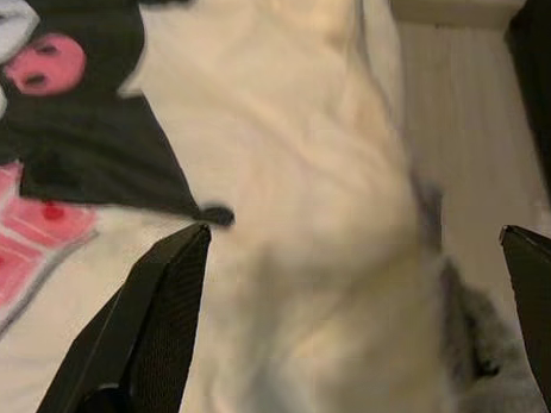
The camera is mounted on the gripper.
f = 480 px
Prompt: How much distance separates the camera from the spot at pixel (204, 394)?
Response: The depth is 20.2cm.

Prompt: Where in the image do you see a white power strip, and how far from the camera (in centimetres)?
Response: I don't see the white power strip anywhere in the frame.

Prompt: If I'm looking through this camera, how far away is the spot at pixel (24, 61)?
Response: Maybe 23.9cm.

Prompt: Any quilt in view?
Response: Yes

